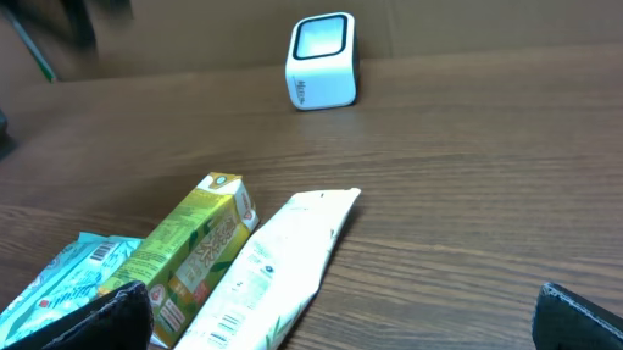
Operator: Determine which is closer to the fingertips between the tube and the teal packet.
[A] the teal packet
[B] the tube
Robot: [B] the tube
